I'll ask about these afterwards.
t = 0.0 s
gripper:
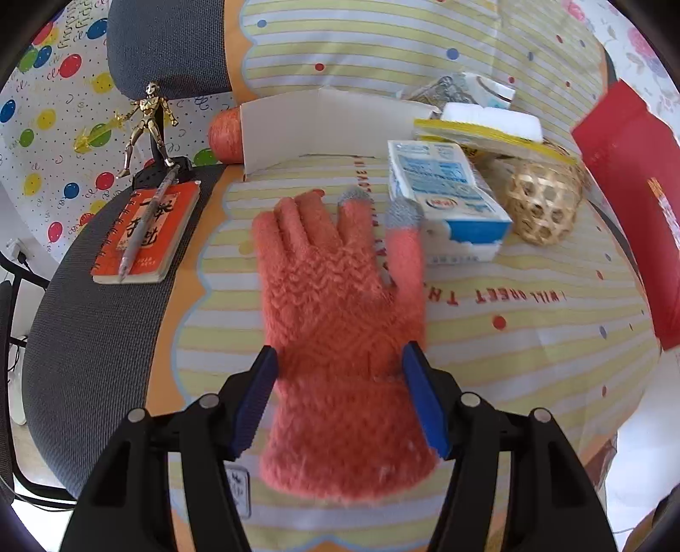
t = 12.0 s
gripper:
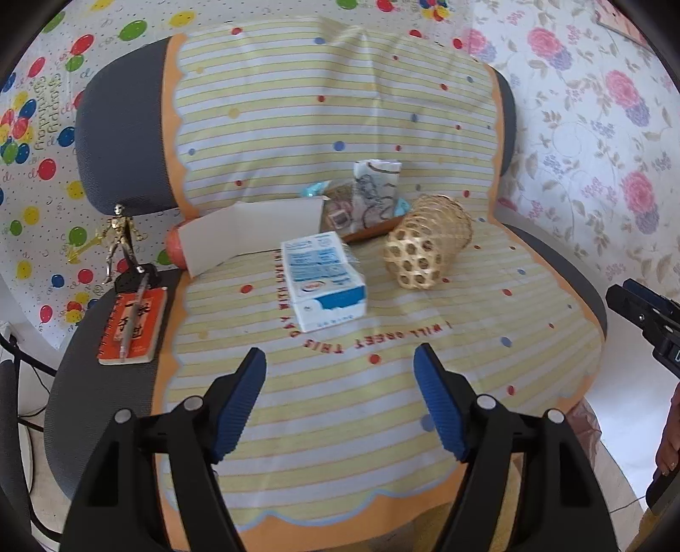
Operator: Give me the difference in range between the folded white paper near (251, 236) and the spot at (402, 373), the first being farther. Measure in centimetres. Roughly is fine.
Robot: About 14 centimeters.
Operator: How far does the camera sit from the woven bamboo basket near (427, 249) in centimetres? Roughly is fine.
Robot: About 24 centimeters.
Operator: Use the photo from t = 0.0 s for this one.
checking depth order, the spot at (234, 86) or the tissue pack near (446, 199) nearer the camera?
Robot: The tissue pack near (446, 199).
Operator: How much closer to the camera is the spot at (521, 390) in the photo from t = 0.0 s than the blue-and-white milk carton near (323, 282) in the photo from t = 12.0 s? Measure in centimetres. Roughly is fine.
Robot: 12 centimeters.
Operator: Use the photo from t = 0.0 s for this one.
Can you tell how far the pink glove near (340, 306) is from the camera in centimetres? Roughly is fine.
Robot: About 14 centimeters.
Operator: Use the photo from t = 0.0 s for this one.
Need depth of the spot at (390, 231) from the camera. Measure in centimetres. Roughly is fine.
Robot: About 14 centimeters.
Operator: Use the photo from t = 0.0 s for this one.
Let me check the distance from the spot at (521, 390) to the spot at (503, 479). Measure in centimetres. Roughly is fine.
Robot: About 5 centimeters.
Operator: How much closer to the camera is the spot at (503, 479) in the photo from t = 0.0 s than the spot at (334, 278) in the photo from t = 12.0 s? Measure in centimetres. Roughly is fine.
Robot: 15 centimeters.
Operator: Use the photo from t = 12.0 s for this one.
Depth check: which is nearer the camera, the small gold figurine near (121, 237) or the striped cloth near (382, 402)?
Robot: The striped cloth.
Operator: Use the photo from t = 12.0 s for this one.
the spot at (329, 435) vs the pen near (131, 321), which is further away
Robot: The pen near (131, 321).
